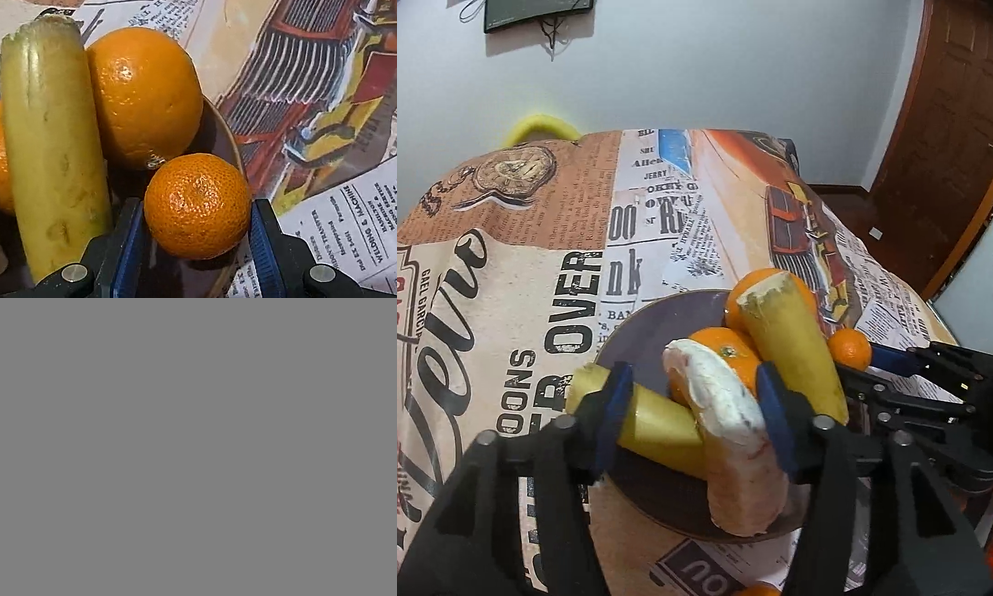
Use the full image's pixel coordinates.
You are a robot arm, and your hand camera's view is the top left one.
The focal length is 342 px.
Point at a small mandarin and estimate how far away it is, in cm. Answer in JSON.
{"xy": [196, 206], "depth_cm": 10.3}
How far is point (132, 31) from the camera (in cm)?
14.4
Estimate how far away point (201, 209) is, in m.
0.103
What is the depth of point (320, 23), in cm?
21.7
